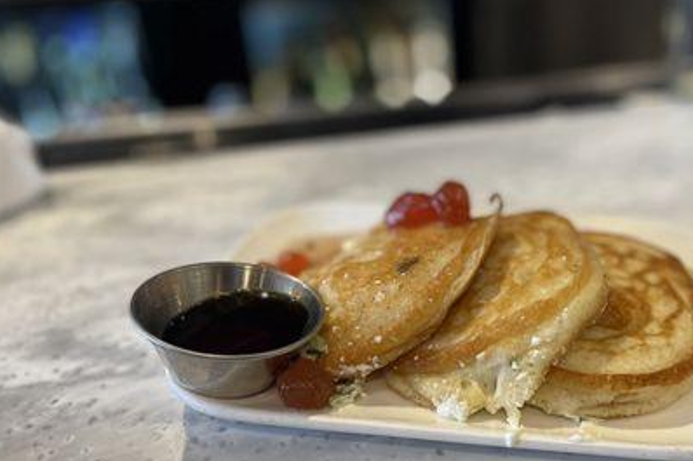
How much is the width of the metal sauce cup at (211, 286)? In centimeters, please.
~6.8 cm
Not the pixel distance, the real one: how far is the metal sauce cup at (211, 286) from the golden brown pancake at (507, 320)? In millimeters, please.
~117 mm
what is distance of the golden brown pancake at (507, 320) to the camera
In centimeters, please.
~41.1 cm
